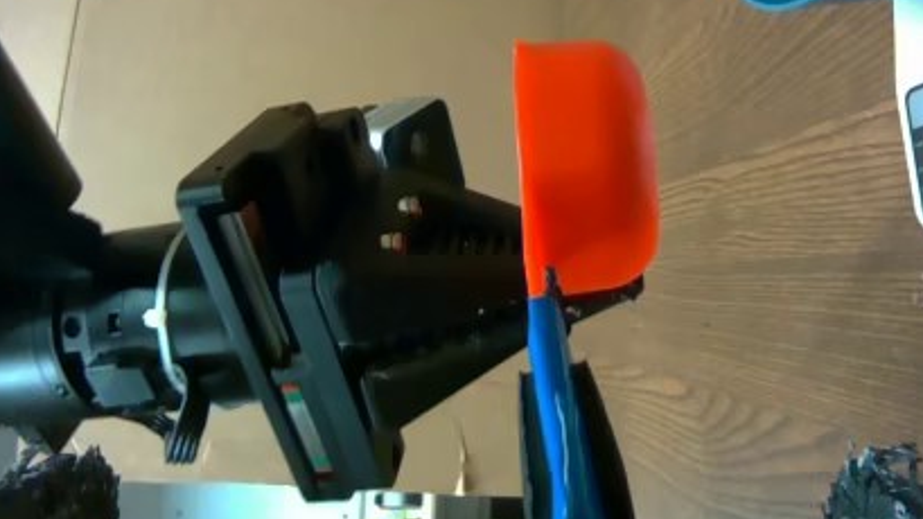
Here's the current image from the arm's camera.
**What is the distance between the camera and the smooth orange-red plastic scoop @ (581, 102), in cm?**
15.8 cm.

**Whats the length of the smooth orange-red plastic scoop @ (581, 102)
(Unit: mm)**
55 mm.

